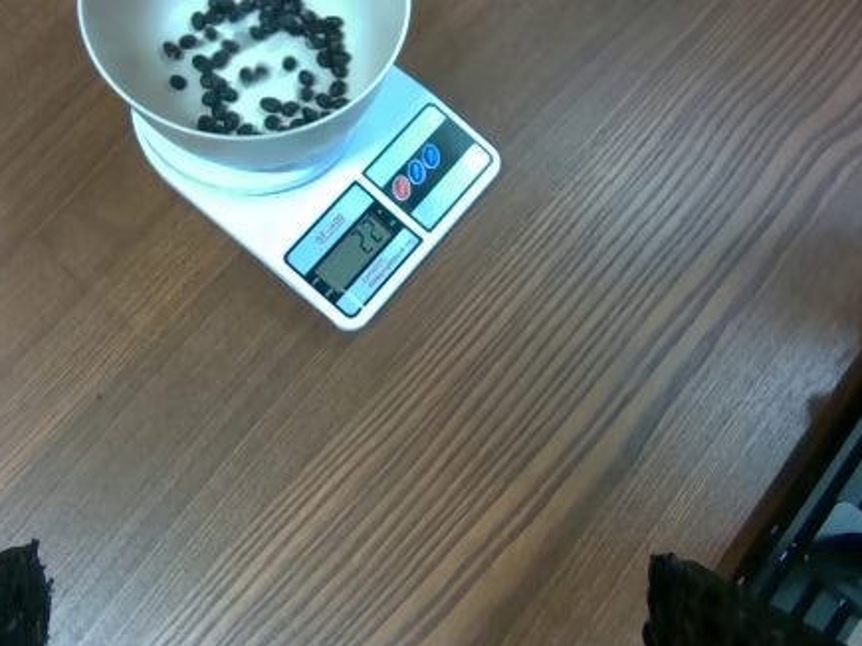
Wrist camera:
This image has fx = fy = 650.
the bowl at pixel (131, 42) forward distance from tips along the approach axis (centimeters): 32.9
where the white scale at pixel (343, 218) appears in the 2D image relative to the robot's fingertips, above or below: above
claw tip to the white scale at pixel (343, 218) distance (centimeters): 31.1
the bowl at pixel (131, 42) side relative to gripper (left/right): left
